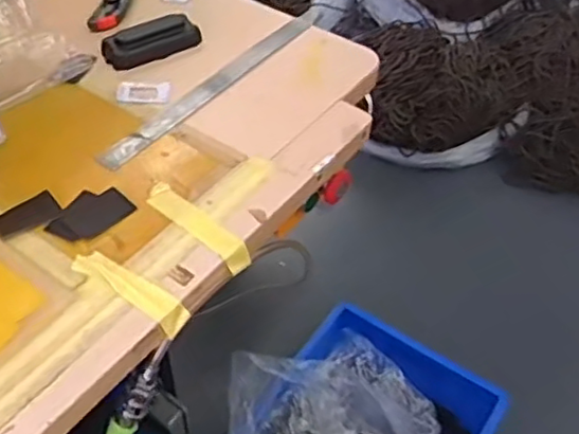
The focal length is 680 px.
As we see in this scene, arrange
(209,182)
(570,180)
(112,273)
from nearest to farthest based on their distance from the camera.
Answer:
(112,273) < (209,182) < (570,180)

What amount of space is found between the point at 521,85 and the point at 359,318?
95.9cm

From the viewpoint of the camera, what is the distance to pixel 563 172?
1753 millimetres

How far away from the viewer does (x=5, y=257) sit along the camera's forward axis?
556mm

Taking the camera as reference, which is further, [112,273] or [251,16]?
[251,16]

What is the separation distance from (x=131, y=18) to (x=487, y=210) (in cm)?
136.2

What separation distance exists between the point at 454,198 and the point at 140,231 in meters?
1.452

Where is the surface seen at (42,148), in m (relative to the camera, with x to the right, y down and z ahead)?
(-0.237, -0.066, 0.649)

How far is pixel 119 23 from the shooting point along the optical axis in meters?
0.813

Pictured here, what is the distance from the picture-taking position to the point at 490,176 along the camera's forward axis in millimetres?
1807

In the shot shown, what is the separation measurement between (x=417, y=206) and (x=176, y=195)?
1.414 m

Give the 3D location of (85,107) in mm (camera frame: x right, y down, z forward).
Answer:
(-211, -113, 695)

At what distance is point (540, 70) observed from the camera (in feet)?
6.267

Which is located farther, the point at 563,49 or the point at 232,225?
the point at 563,49

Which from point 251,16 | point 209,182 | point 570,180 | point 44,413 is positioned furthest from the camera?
point 570,180

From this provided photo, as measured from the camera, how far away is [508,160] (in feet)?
5.795

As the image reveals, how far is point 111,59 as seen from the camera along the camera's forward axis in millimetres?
747

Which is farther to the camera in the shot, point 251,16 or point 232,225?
point 251,16

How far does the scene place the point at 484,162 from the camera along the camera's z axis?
1.766m

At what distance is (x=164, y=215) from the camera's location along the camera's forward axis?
596 mm

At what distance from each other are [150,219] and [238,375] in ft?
1.687

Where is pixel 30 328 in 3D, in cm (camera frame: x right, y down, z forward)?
(-19.6, 8.4, 51.6)

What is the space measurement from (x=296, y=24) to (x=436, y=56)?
3.509 feet
